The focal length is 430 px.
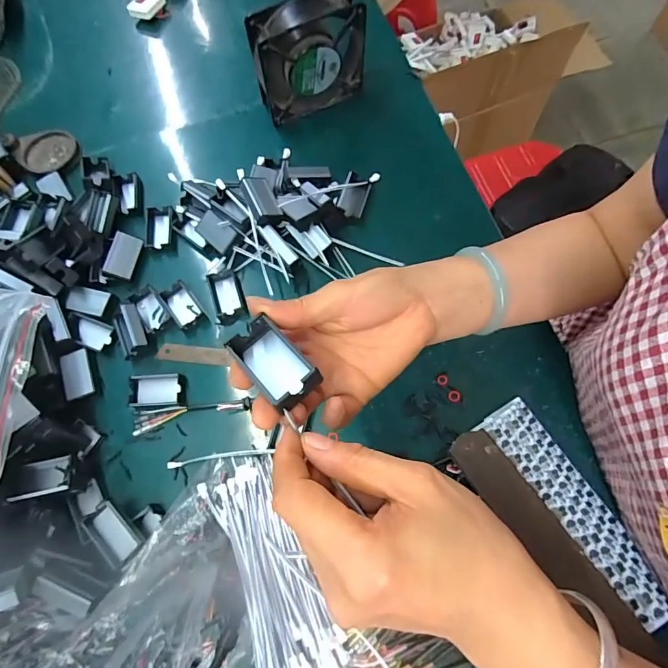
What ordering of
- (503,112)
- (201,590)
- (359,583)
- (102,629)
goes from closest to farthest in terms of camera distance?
(359,583)
(102,629)
(201,590)
(503,112)

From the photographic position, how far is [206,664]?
346mm

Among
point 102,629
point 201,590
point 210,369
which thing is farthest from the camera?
point 210,369

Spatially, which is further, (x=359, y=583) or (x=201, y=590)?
(x=201, y=590)

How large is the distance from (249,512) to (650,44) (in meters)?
1.927

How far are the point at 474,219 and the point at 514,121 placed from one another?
76.4 cm

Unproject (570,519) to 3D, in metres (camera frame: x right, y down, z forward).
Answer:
(0.184, 0.145, 0.340)

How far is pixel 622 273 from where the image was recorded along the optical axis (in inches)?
13.62

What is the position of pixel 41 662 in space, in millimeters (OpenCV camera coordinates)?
(-188, 211, 273)

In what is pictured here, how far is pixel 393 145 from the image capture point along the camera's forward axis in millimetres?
522

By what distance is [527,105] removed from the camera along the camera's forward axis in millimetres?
1024

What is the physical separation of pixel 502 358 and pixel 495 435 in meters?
0.088

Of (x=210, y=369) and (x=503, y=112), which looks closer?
(x=210, y=369)

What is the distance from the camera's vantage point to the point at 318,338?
28.1 centimetres

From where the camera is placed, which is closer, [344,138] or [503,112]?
[344,138]

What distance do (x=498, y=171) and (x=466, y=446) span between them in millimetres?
605

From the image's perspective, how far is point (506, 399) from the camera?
0.405 meters

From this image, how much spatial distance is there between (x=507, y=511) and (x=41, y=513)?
0.384 m

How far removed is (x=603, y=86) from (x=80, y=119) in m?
1.647

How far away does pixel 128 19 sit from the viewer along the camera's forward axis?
63.5cm

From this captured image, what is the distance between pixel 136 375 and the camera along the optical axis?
433 mm

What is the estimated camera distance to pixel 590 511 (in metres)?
0.357

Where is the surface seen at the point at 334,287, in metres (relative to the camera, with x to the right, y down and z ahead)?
(0.000, -0.028, 0.262)
